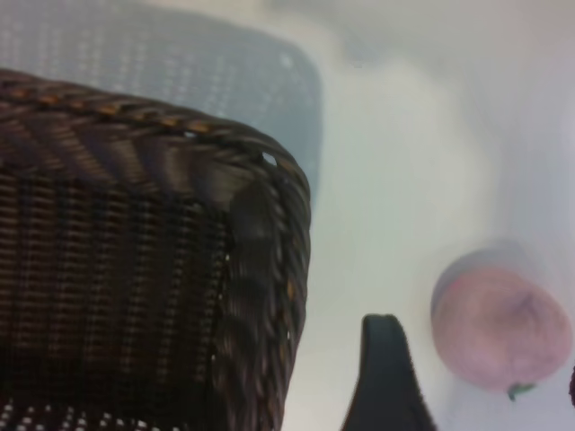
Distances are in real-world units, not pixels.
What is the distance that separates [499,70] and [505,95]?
1.7 centimetres

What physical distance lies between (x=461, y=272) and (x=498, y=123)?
10.2 centimetres

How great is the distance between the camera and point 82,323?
0.295 meters

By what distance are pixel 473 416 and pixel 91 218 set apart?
27.9 centimetres

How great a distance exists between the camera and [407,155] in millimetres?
309

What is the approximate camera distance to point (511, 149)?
30.8 cm

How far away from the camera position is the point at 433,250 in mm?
308

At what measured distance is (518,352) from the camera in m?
0.296

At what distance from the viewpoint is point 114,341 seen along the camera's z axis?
0.967 feet

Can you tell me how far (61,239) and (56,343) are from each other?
6.6 cm

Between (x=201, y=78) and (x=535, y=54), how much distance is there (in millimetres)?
221

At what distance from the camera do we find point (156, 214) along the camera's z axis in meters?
0.294

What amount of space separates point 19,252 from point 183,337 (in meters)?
0.117

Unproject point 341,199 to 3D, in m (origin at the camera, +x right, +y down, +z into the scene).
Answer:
(0.035, -0.004, 0.310)

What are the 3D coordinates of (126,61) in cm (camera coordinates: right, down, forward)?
(-10.7, -9.4, 30.3)

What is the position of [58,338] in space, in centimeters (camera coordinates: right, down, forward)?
(-14.6, 8.4, 29.4)

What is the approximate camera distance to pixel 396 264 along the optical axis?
0.309 meters

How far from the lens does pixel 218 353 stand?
11.42 inches
